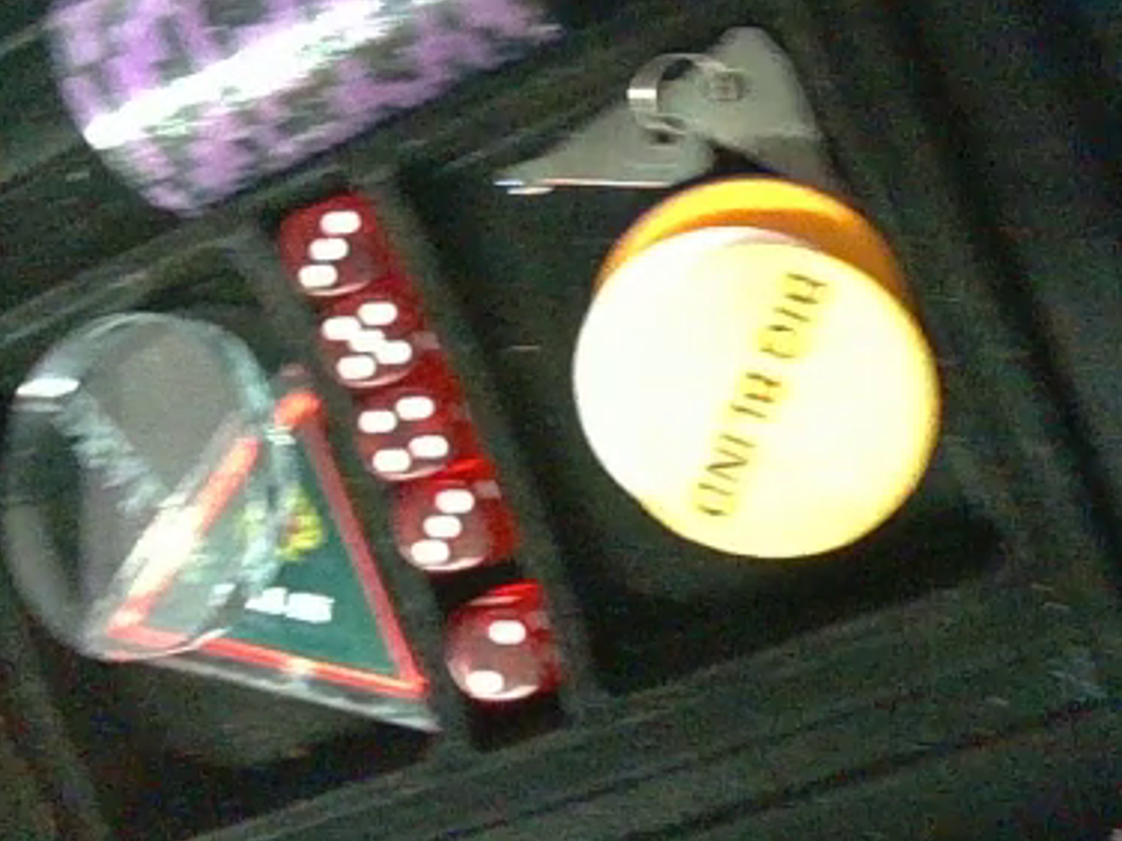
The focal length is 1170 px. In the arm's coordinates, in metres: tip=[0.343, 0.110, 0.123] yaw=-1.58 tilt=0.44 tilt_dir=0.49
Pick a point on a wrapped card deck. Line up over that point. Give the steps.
Wrapped card deck: pixel (299, 7)
Spot straight below the gripper: (709, 540)
Error right in the image ≈ -0.057 m
Error up in the image ≈ 0.078 m
Image right, in the arm's axes = (cos(yaw), sin(yaw)) = (cos(-1.58), sin(-1.58)) = (-0.009, -1.000)
Image up, in the arm's axes = (-sin(yaw), cos(yaw)) = (1.000, -0.009)
Move = error right · image right + error up · image up = -0.057 · (-0.009, -1.000) + 0.078 · (1.000, -0.009) = (0.079, 0.056) m
New position = tip + move = (0.343, 0.110) + (0.079, 0.056) = (0.422, 0.166) m
Distance to move = √(0.079² + 0.056²) = 0.097 m
Lined up before moving (within 0.02 m)? 0.097 ≥ 0.02, so no
